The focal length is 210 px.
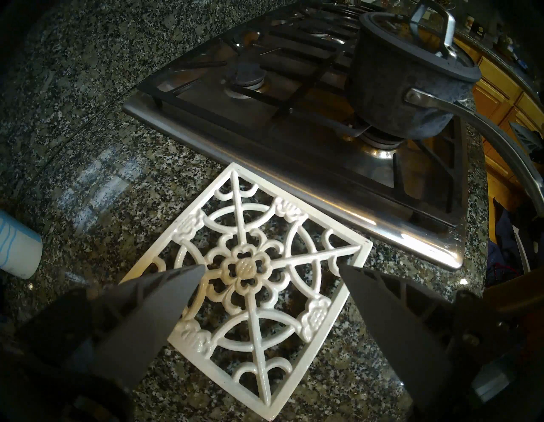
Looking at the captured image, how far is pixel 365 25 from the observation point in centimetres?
17.1

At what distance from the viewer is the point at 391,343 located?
0.068 metres

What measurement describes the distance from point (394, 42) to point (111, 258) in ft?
1.145

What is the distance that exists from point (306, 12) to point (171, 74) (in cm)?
45.6

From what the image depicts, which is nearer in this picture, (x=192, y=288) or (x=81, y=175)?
(x=192, y=288)

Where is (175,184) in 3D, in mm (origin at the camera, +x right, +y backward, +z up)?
(-114, -239, 32)

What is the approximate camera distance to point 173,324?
3.28 inches

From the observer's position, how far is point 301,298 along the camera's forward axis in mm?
180

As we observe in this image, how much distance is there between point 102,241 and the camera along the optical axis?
20.5 centimetres

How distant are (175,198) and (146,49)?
0.319m

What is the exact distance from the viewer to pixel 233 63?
321 mm

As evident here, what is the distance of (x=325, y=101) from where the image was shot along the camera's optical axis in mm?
285

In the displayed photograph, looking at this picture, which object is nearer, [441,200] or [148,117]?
[441,200]

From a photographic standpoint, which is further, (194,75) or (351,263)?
(194,75)

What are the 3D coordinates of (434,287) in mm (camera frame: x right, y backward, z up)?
(168, -189, -78)

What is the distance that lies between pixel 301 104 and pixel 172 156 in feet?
0.614

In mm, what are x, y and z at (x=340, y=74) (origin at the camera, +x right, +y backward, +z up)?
(113, -313, 224)

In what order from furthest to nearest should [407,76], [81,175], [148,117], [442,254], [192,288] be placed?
[148,117]
[81,175]
[442,254]
[407,76]
[192,288]

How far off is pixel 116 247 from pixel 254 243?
0.496 ft

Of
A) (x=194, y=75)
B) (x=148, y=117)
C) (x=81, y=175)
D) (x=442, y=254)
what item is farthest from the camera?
(x=194, y=75)

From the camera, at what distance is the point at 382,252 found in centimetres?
20.6

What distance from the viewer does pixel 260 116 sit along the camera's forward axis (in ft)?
0.883

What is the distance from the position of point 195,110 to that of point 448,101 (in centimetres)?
28.9
